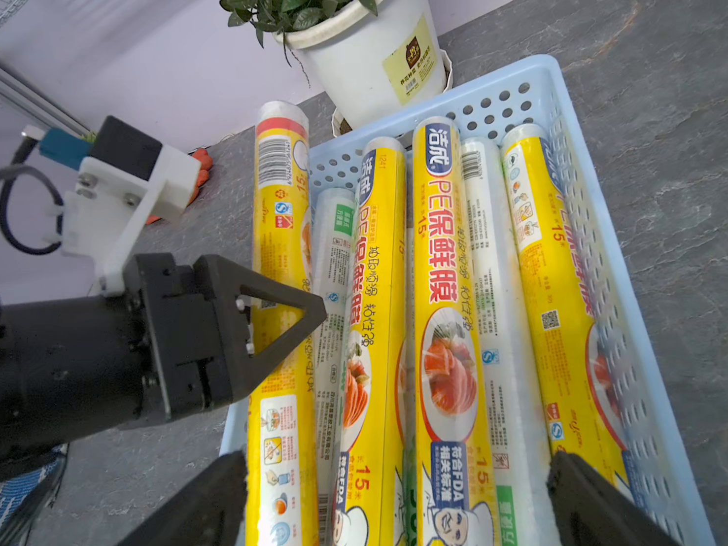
Along the approach direction, how far must the gripper still advance to reach the light blue perforated plastic basket located at x=522, y=93 in millimetres? Roughly is fine. Digits only. -> 238
What's the lateral misalignment of the light blue perforated plastic basket located at x=522, y=93 relative to the jaws in millimetres? Roughly is fine. -> 99 to the right
To get the light blue perforated plastic basket located at x=522, y=93 straight ahead of the gripper, up or down in its camera view? -> up
